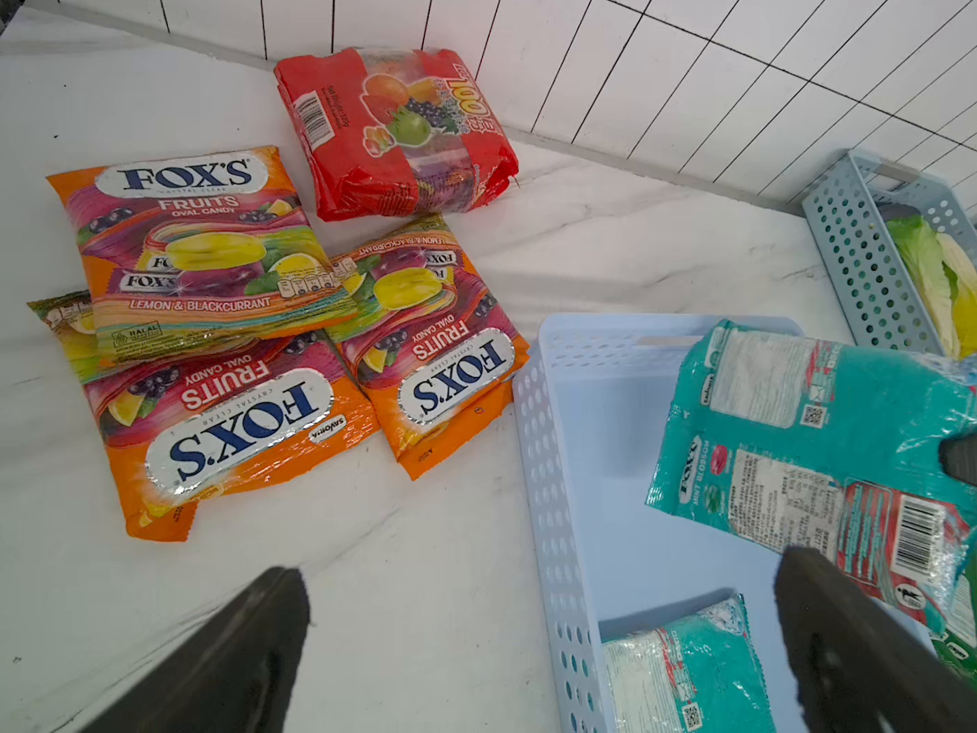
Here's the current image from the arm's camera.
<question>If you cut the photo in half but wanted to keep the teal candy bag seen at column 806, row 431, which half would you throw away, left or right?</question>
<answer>left</answer>
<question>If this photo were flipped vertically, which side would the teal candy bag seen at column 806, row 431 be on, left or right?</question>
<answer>right</answer>
